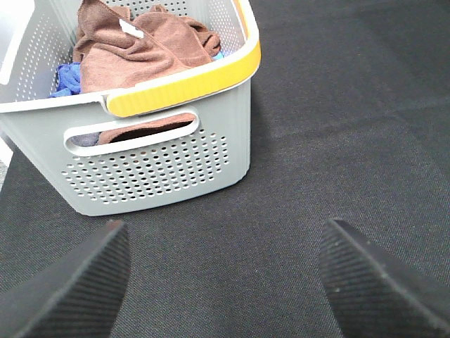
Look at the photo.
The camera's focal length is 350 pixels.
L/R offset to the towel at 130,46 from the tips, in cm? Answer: 12.4 cm left, roughly.
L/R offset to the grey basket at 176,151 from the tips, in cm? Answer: 4.5 cm left, roughly.
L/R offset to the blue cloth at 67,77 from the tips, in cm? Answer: 21.0 cm left, roughly.
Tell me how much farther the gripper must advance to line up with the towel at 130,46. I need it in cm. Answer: 40.6 cm along the approach axis.
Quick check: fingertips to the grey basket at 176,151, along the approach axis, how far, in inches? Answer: Roughly 9.1 in.
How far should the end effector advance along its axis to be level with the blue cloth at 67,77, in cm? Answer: Approximately 39.0 cm.
